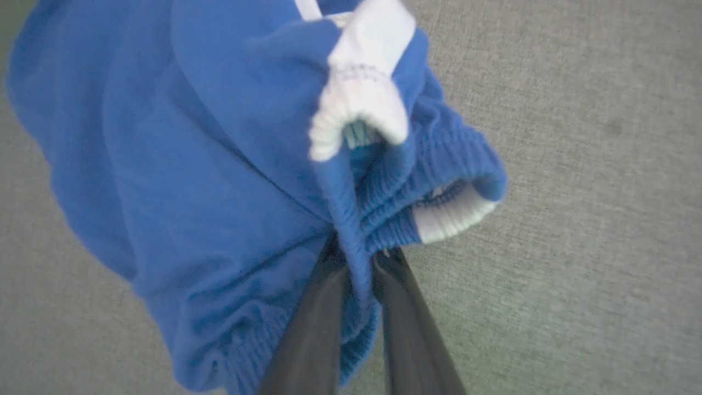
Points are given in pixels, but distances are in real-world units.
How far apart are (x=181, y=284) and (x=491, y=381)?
0.375 ft

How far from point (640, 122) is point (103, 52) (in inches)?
8.86

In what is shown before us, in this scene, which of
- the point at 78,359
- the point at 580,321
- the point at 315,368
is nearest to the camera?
the point at 315,368

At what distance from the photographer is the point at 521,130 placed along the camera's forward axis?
0.100 m

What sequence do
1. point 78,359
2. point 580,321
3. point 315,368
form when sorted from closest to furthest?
point 315,368 → point 580,321 → point 78,359

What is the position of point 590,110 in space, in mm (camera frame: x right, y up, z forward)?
(88, 31, 97)

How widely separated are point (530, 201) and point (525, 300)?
1.36 inches

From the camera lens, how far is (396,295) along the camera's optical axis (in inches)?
2.73

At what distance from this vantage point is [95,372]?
123mm

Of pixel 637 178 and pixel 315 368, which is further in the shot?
pixel 637 178

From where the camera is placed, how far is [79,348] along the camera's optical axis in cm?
12.5

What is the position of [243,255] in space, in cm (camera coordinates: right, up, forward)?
(-3.8, -2.1, 9.6)

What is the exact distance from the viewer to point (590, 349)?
0.087m

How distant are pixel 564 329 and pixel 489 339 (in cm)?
2.5

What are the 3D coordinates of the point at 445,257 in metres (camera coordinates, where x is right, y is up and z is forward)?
(0.034, -0.022, 0.098)

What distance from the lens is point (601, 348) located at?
0.087 meters

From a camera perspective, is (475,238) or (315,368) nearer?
(315,368)

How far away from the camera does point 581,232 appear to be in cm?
9.2

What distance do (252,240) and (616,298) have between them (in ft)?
0.416

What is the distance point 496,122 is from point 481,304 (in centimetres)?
6.7

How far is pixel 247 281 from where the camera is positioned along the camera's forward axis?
0.097 m

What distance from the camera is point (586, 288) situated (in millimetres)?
90
